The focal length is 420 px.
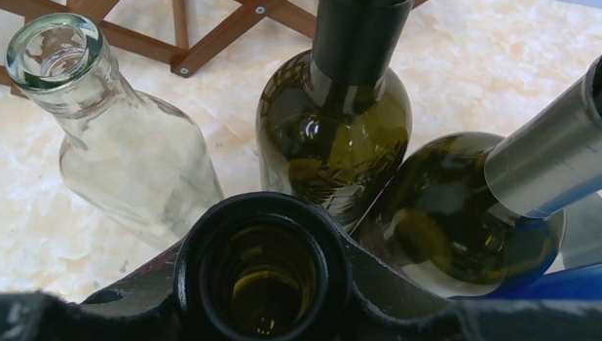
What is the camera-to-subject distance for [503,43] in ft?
1.487

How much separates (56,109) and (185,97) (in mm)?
285

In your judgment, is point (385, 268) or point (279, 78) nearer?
point (385, 268)

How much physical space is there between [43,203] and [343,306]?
36.7cm

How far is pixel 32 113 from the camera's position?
1.291 feet

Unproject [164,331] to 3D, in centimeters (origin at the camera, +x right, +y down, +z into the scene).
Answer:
(-2.1, 2.4, 6.3)

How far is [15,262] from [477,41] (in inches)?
19.39

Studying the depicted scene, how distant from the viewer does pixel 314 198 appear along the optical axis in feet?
0.646

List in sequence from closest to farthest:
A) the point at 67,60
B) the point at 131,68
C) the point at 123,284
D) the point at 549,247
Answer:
1. the point at 123,284
2. the point at 67,60
3. the point at 549,247
4. the point at 131,68

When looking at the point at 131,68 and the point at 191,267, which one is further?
the point at 131,68

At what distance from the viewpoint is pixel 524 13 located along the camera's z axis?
470 millimetres

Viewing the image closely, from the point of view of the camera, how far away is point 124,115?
0.155 m

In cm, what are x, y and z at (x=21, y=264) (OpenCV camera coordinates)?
(-23.5, 7.9, 34.3)

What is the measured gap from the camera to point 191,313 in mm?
79

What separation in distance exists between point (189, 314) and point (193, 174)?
137 mm

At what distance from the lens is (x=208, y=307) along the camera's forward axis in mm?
82

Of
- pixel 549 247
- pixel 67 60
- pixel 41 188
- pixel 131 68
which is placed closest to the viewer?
pixel 67 60

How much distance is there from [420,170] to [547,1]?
1.364 feet

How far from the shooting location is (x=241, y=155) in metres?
0.390

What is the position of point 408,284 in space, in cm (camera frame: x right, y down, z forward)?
(2.1, 2.2, 8.2)

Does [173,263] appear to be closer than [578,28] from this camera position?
Yes

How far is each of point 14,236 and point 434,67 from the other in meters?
0.427

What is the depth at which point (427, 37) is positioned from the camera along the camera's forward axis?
451 mm
